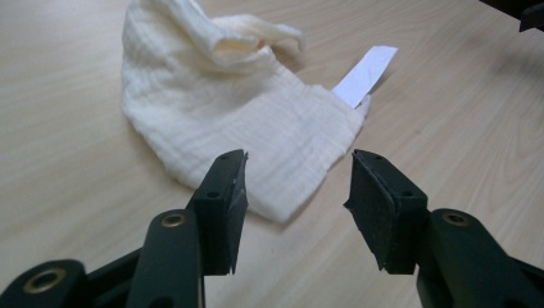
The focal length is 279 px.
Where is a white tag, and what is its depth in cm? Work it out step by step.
Location: (366, 73)
Edges: (357, 62), (378, 82)
Apparent span = sqrt((378 - 357)**2 + (82 - 62)**2) = 29 px
Real span ~ 3.0 cm
Distance = focal length * real span / apparent span = 279 * 3.0 / 29 = 28.9 cm
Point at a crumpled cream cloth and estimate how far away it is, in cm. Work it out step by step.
Location: (231, 109)
Edges: (122, 58), (346, 151)
Apparent span = sqrt((346 - 122)**2 + (151 - 58)**2) = 243 px
Real span ~ 19.0 cm
Distance = focal length * real span / apparent span = 279 * 19.0 / 243 = 21.8 cm
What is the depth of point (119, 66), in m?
0.24
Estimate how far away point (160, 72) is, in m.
0.21
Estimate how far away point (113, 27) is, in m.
0.27
